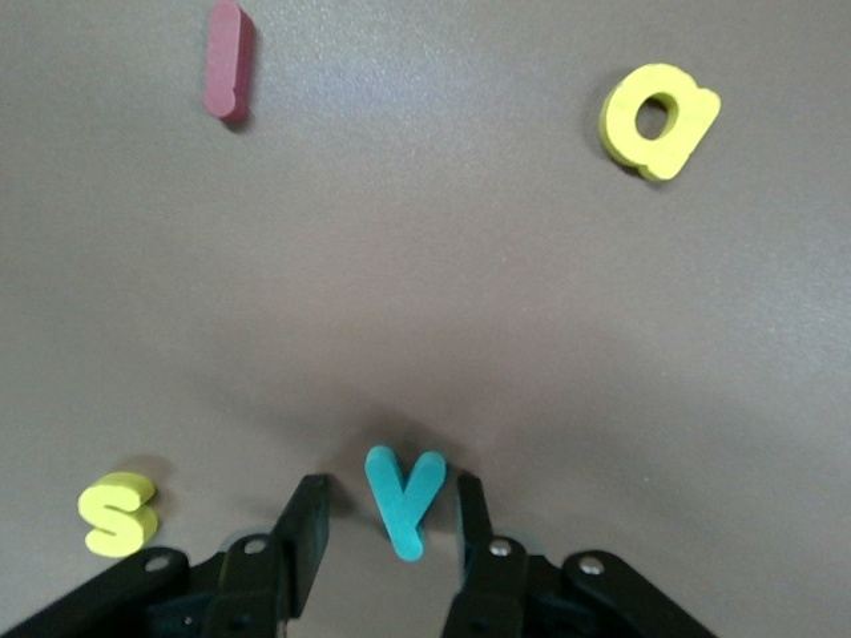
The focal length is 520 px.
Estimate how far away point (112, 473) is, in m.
0.161
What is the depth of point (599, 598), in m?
0.098
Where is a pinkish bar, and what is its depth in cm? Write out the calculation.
Location: (230, 60)
Edges: (206, 60), (251, 64)
Size in pixels = sqrt((251 - 206)^2 + (64 - 60)^2) = 45 px
Physical size: about 1.1 cm
Distance from the camera = focal length * physical size / size in pixels = 520 * 1.1 / 45 = 12.7 cm
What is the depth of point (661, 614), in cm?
9.4
